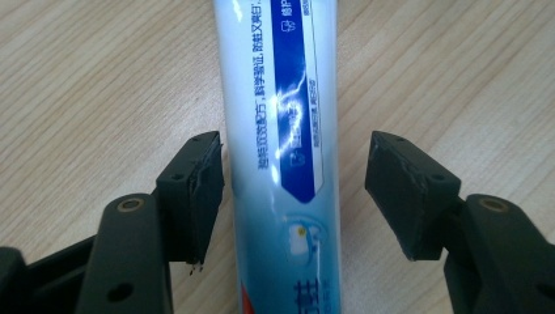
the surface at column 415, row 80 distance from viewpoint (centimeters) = 12.6
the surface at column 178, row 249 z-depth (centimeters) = 7.7
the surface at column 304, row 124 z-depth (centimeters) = 9.4
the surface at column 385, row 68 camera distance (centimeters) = 12.6
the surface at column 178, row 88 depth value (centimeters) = 12.1
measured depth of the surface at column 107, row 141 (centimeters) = 12.0
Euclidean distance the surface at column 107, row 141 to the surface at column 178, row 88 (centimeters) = 3.7
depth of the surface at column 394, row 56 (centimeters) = 12.6
